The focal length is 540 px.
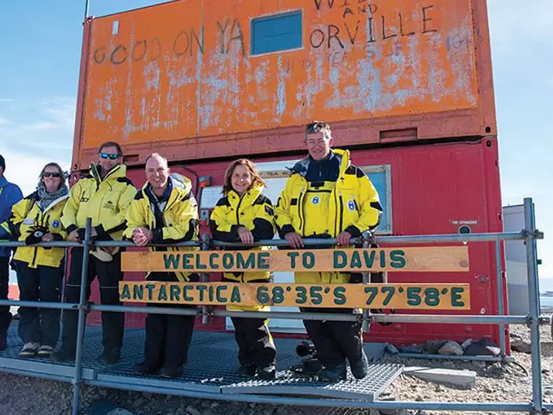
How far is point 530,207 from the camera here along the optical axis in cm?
332

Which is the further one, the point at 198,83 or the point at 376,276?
the point at 198,83

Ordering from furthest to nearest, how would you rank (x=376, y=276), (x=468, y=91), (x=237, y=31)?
(x=237, y=31) → (x=468, y=91) → (x=376, y=276)

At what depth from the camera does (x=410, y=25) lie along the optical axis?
663cm

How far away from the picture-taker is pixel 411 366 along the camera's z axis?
5.41 metres

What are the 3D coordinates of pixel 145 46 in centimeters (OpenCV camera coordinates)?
(-194, -237, 795)

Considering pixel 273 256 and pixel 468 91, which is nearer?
pixel 273 256

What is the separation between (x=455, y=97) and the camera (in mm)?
6324

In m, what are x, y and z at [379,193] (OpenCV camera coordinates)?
(1.21, -0.17, 6.42)

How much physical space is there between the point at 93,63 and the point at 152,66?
43.2 inches

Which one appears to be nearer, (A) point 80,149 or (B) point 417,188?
(B) point 417,188

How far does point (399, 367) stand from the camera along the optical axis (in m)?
4.49

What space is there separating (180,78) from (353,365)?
5.16m

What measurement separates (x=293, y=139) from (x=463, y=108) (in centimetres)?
204

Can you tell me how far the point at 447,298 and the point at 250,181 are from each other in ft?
5.23

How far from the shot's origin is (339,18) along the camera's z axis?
694 centimetres

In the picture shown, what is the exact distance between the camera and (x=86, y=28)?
8.41 meters

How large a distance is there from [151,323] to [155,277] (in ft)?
1.14

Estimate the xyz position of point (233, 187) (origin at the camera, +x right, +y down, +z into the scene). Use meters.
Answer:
(-0.32, -0.15, 4.07)

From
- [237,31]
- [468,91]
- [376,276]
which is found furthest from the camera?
[237,31]

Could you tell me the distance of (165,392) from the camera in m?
3.75

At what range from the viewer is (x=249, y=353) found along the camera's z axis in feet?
13.5

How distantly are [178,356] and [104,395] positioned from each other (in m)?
0.75
